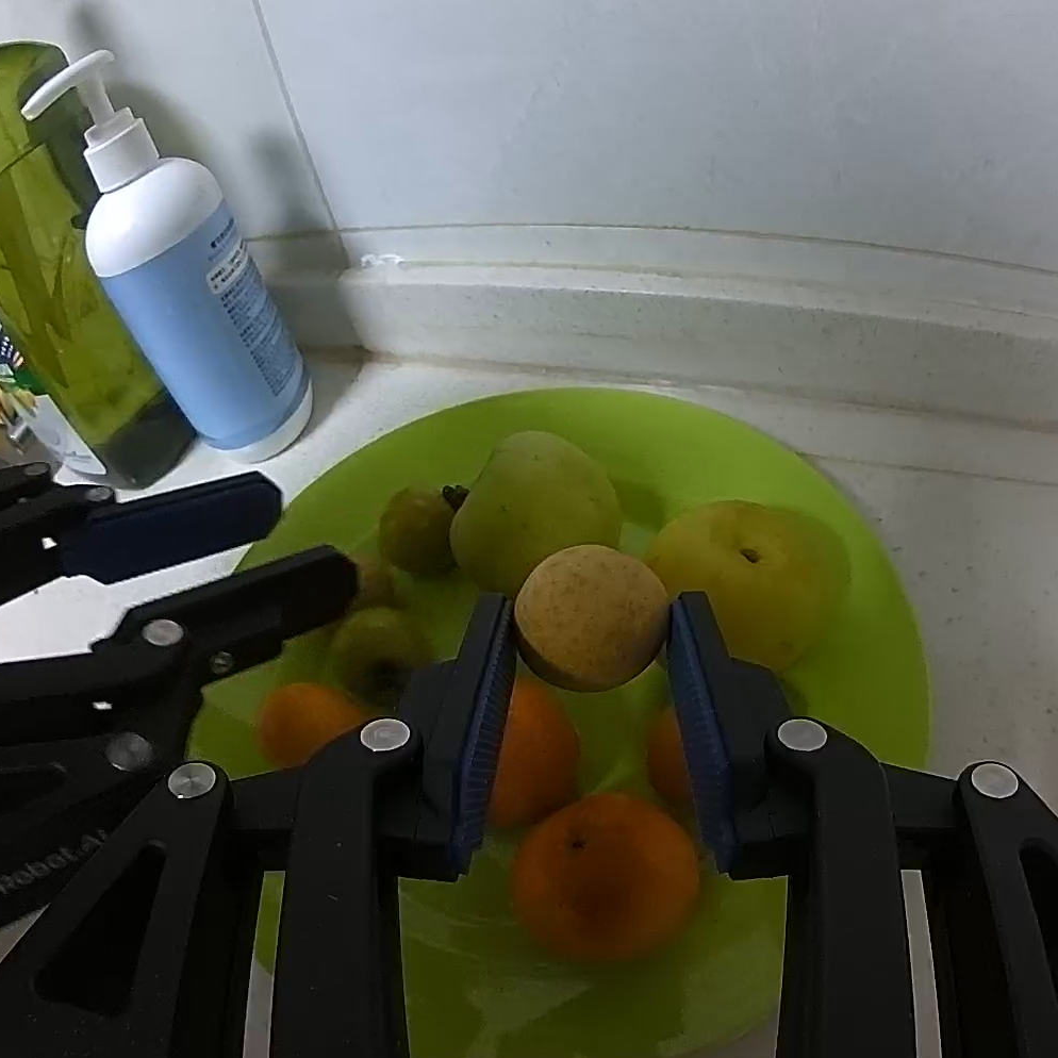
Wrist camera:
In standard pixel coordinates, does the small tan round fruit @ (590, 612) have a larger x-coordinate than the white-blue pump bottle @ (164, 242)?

Yes.

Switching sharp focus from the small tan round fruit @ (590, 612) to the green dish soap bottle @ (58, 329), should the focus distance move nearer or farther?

Farther.

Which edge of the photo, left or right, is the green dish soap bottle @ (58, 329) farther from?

Right.

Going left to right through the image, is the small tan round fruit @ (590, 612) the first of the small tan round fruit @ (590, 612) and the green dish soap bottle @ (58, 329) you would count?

No.

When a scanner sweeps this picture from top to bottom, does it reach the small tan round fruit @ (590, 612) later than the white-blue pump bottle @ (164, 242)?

Yes.

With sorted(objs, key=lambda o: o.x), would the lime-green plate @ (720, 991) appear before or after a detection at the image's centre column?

After.

